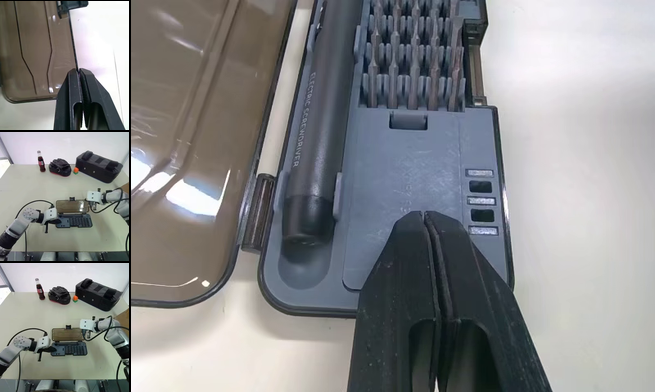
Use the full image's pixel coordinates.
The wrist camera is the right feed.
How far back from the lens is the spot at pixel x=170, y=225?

The camera is 10.7 cm from the spot at pixel x=170, y=225.

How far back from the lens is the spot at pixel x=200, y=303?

The camera is 10.3 cm from the spot at pixel x=200, y=303.

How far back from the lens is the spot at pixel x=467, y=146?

The camera is 11.4 cm from the spot at pixel x=467, y=146.

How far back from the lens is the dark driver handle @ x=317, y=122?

The camera is 10.8 cm from the dark driver handle @ x=317, y=122.

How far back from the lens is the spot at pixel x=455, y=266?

The camera is 6.7 cm from the spot at pixel x=455, y=266.

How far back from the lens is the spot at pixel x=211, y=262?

The camera is 10.6 cm from the spot at pixel x=211, y=262.

